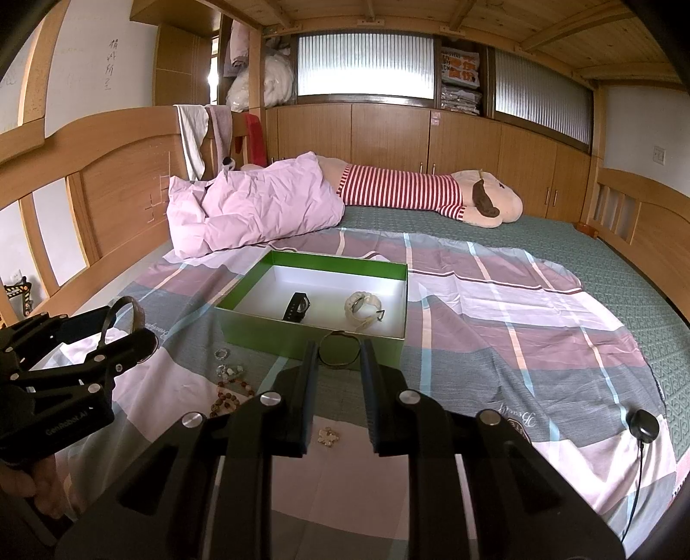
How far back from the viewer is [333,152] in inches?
47.75

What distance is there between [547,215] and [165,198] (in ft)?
5.850

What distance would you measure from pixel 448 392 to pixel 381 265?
0.848 ft

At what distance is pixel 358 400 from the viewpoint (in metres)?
0.312

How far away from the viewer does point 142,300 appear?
475mm

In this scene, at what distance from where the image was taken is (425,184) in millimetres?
1016

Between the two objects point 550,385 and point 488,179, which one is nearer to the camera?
point 550,385

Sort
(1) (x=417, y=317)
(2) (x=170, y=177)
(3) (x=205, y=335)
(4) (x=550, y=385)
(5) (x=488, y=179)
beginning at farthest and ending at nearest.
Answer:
(5) (x=488, y=179)
(2) (x=170, y=177)
(1) (x=417, y=317)
(3) (x=205, y=335)
(4) (x=550, y=385)

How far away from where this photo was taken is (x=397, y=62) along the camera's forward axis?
3.198 feet

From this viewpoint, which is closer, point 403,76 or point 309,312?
point 309,312

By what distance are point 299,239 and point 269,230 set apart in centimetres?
9.5

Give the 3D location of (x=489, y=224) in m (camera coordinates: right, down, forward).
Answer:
(0.564, -0.213, 0.881)

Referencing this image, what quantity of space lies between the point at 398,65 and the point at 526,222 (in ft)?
3.271

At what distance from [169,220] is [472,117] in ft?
4.419

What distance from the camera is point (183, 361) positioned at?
0.346 m

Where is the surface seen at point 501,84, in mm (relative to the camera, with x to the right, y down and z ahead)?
(823, -1008, 887)

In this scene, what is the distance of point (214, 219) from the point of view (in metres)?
0.650

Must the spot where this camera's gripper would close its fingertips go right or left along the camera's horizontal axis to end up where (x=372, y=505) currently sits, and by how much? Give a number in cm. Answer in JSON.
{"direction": "right", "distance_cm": 3.0}

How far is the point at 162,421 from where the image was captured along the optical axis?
25.2cm

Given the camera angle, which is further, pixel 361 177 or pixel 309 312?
pixel 361 177

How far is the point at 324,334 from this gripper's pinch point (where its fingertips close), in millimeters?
204

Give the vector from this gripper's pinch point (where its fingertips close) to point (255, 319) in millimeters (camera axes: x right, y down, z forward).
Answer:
(-117, 16, 216)

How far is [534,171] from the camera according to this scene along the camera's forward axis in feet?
3.436

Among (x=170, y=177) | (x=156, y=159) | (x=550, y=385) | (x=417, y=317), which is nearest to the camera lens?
(x=550, y=385)

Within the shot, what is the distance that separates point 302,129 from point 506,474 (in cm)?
141.0

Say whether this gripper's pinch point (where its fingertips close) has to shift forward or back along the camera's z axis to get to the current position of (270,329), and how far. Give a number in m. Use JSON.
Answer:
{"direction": "forward", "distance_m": 0.220}

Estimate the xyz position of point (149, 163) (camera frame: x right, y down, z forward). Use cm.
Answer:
(-55.1, -33.9, 56.2)
